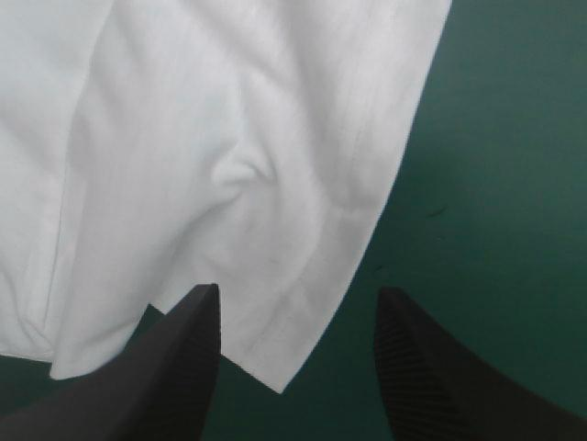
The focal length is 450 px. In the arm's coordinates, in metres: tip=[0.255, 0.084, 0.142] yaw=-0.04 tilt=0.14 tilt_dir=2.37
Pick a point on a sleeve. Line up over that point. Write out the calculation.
Sleeve: at (274, 359)
Going straight down, the gripper lands at: (312, 241)
Gap right in the image ≈ -0.014 m
Gap up in the image ≈ -0.054 m
Image right, in the arm's axes = (cos(yaw), sin(yaw)) = (cos(-0.04), sin(-0.04)) = (0.999, -0.040)
Image up, in the arm's axes = (-sin(yaw), cos(yaw)) = (0.040, 0.999)
Move = gap right * image right + gap up * image up = -0.014 * (0.999, -0.040) + (-0.054) * (0.040, 0.999) = (-0.016, -0.053) m
Goal = tip + move = (0.255, 0.084) + (-0.016, -0.053) = (0.239, 0.031) m
Distance to move = sqrt((-0.016)^2 + (-0.053)^2) = 0.055 m
Lined up already (within 0.02 m)? 0.055 >= 0.02, so no
